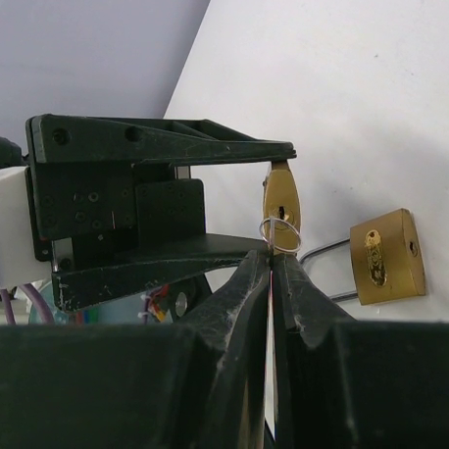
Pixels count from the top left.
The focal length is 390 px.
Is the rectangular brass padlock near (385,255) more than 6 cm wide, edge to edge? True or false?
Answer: False
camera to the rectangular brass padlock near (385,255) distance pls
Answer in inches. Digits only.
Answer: 9.8
